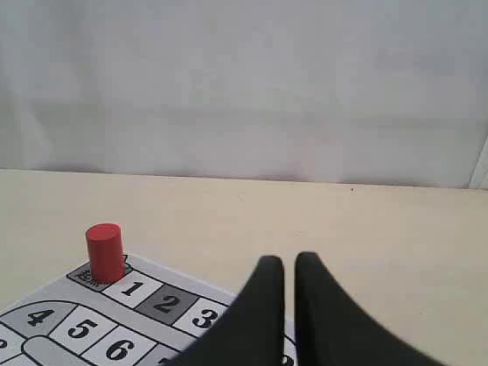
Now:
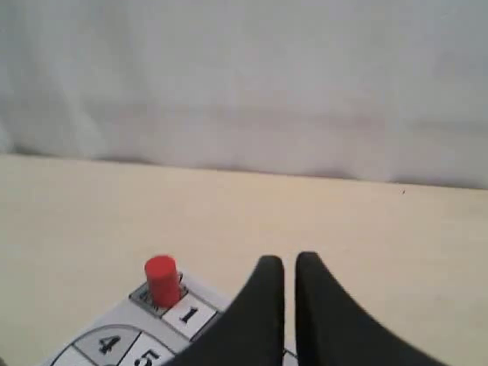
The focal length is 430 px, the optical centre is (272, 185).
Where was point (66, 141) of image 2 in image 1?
[6, 150]
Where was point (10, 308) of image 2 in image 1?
out of view
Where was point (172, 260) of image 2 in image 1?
[117, 228]
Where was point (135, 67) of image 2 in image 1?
[85, 67]
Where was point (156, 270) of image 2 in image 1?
[98, 235]
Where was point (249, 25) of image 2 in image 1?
[198, 23]
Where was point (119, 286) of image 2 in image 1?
[55, 268]
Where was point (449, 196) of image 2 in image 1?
[396, 192]
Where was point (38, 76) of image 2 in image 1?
out of view
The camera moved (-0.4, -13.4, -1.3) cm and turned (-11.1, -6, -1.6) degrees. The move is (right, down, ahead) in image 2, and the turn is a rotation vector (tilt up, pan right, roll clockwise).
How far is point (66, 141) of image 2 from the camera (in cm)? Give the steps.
Same point in image 1: (6, 150)
Lens distortion: small
Corrected for the turn = (6, 150) rotated by (11.1, 6, 1.6) degrees = (59, 61)
Disparity in y = 61 - 141 = -80 px
Pixels from centre = 61 - 185 = -124 px
Depth = (focal length * move down - pixels from centre * move ahead) / disparity = (430 * (-13.4) - (-124) * (-1.3)) / (-80) = (-5762 - 161.2) / (-80) = -5923.2 / (-80) = 74.0 cm
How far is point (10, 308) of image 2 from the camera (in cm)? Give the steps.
Same point in image 1: out of view, so can't triangulate
Estimated depth ~ 49.7 cm
